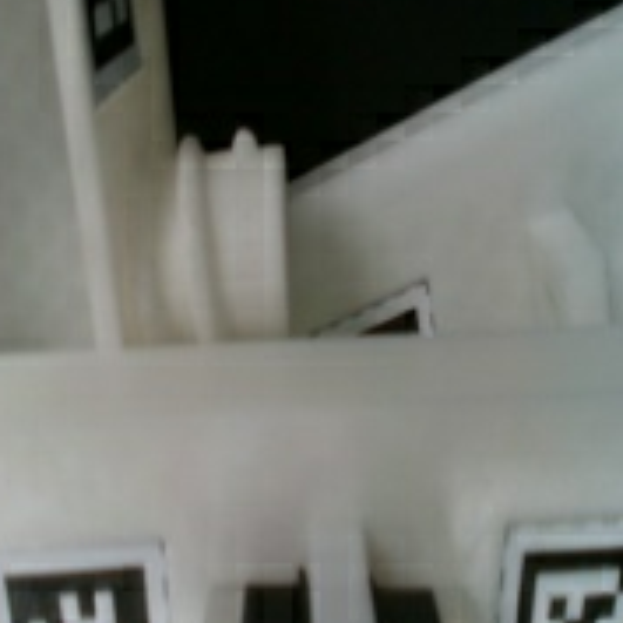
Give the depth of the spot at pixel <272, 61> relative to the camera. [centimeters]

Maybe 11.9 cm.

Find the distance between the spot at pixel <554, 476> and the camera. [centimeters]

7.1 cm or so.

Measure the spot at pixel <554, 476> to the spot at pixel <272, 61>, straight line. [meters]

roughly 0.075 m

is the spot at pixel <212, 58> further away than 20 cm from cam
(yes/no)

no

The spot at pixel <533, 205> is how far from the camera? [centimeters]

Close to 11.4 cm.

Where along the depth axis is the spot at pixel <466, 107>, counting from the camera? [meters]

Somewhere near 0.112 m.

